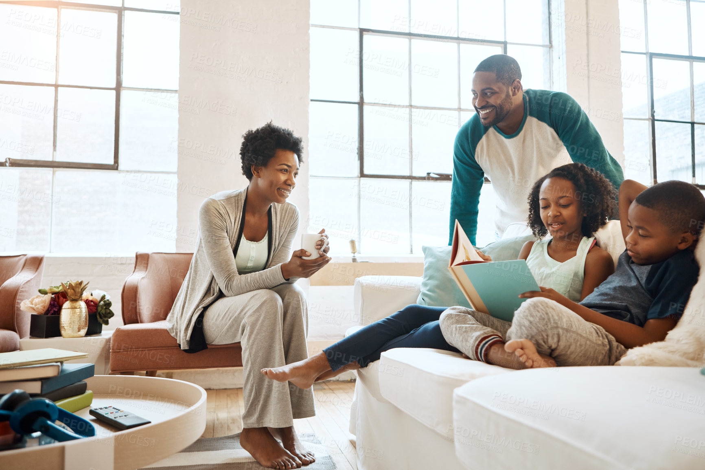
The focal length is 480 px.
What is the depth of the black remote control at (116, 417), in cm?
95.3
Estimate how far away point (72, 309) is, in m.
2.24
